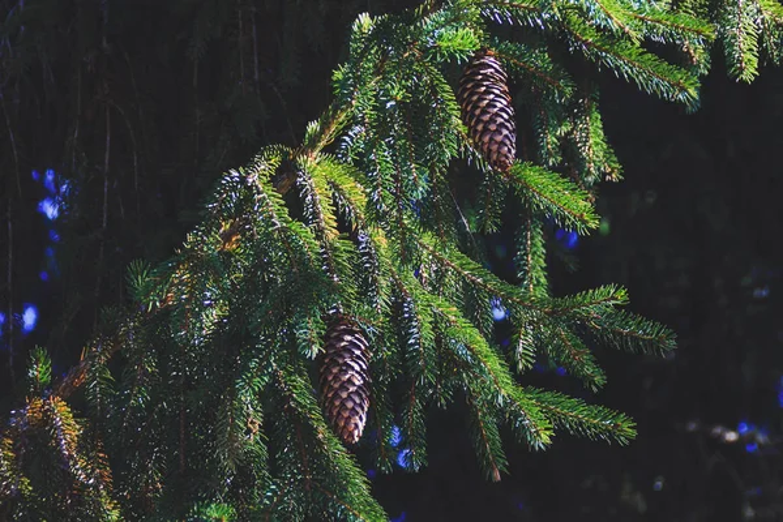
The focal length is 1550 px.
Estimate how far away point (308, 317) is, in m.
1.423
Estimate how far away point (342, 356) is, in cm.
148.3
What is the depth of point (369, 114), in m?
1.524
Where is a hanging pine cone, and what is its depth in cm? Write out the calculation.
Location: (345, 379)
Edge pixels: (343, 317), (347, 443)
Size in pixels = sqrt((347 - 343)^2 + (443 - 317)^2) = 126 px
Actual size ≈ 12.0 cm
Depth = focal length * actual size / size in pixels = 1550 * 12.0 / 126 = 147.6 cm
